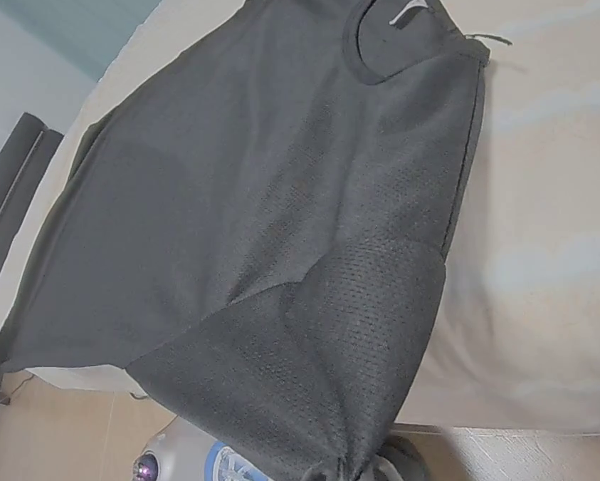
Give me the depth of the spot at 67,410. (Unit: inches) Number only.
46.3

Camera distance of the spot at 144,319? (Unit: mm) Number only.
253

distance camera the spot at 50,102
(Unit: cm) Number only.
206.0

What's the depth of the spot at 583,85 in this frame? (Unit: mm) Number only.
139

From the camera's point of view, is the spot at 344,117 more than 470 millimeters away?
Nope

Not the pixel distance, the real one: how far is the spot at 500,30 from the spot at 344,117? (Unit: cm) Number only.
11.1

